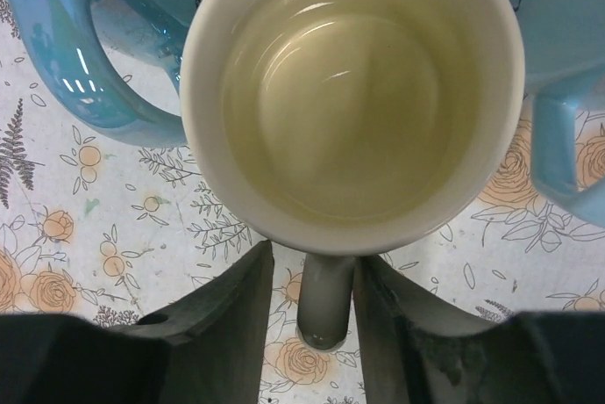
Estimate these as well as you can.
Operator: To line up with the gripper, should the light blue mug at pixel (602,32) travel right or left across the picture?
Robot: left
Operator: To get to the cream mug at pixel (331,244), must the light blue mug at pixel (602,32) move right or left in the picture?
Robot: left
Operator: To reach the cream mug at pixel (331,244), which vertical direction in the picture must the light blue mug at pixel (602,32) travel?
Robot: down
